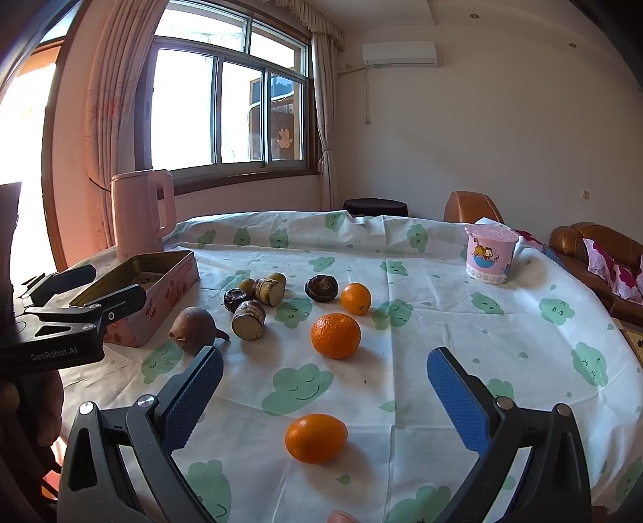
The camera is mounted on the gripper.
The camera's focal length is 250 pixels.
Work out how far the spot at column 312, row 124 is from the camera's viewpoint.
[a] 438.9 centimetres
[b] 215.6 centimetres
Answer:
b
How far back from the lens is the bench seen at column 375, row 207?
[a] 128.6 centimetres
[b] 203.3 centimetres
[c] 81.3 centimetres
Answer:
b
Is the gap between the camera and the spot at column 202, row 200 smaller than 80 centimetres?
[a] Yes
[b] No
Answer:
b
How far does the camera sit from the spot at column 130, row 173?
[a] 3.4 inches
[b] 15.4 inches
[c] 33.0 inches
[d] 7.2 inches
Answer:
b
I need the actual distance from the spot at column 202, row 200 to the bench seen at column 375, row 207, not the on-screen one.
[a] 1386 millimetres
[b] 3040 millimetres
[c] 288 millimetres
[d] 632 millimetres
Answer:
a
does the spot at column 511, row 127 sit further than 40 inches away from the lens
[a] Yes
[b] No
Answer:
a
